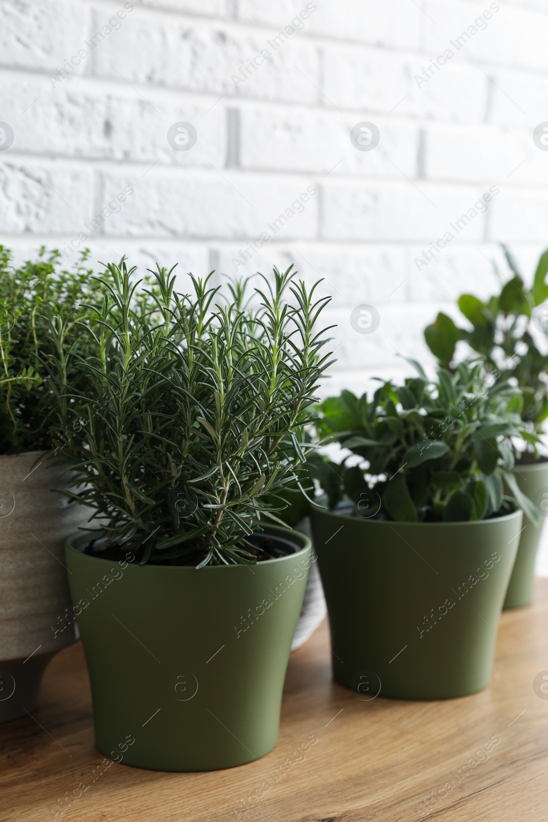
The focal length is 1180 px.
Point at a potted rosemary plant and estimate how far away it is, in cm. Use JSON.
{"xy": [190, 519], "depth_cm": 64.9}
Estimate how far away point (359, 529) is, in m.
0.739
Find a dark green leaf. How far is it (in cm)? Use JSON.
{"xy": [443, 339], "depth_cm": 91.1}
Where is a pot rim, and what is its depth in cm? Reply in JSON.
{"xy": [193, 569], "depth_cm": 62.7}
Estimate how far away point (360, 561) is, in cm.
74.4
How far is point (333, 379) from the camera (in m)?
1.029
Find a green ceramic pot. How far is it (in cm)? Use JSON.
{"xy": [187, 654], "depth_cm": 63.6}
